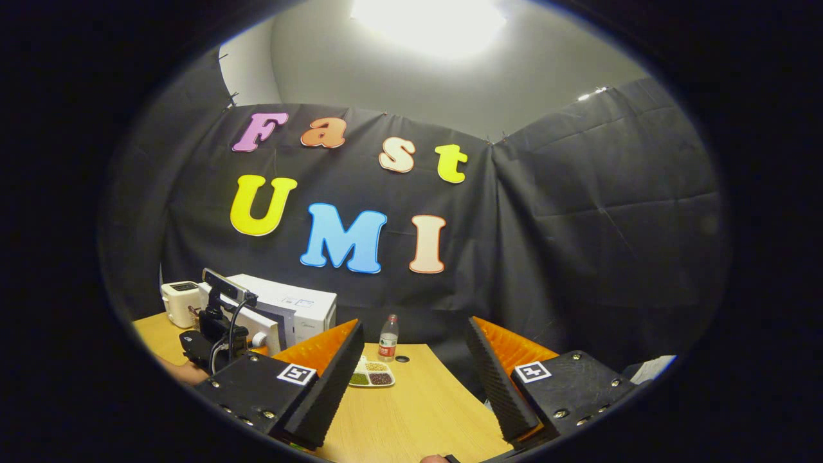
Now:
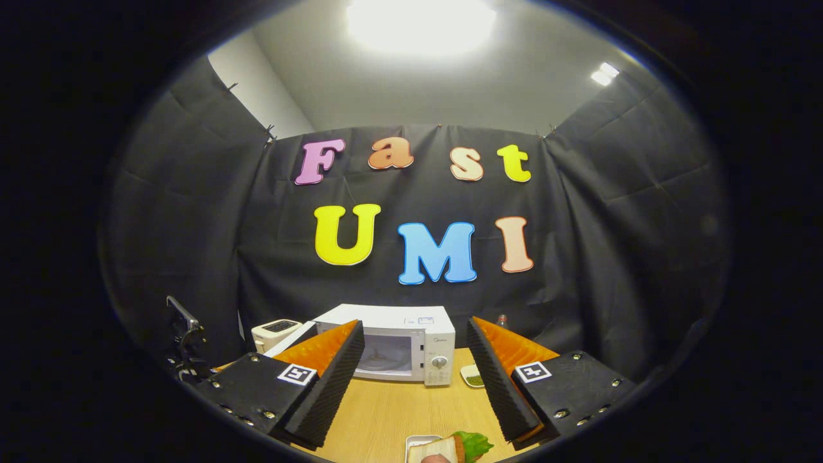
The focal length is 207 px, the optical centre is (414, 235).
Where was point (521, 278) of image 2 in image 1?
[428, 280]
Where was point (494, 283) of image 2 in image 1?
[398, 281]
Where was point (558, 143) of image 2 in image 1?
[505, 151]
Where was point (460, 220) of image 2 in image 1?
[374, 210]
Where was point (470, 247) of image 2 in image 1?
[379, 238]
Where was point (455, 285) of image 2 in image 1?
[356, 275]
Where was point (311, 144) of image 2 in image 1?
[259, 114]
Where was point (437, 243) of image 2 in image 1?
[345, 228]
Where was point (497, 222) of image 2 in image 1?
[414, 219]
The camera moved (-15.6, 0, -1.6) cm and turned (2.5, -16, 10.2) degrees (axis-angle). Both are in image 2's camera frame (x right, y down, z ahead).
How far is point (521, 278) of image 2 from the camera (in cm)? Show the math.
Same point in image 1: (428, 280)
Lens distortion: too large to triangulate
Depth ~ 85.5 cm
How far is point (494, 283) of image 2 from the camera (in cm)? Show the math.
Same point in image 1: (398, 281)
Lens distortion: too large to triangulate
Depth ~ 85.4 cm
